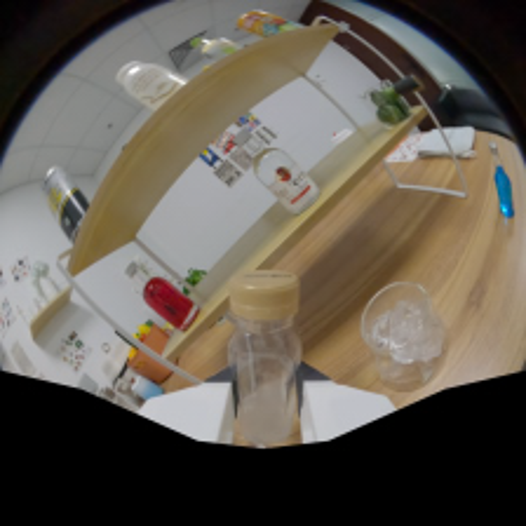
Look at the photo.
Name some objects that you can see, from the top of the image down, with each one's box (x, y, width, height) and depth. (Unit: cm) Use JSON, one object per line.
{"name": "wooden shelf", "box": [162, 106, 265, 253], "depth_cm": 18.3}
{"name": "clear bottle with white label", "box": [254, 148, 65, 66], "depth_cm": 16.9}
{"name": "red liquid bottle", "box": [127, 263, 73, 68], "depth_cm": 20.3}
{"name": "small green plant", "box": [183, 268, 24, 28], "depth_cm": 139.1}
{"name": "clear glass of ice", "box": [362, 282, 84, 108], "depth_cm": 13.0}

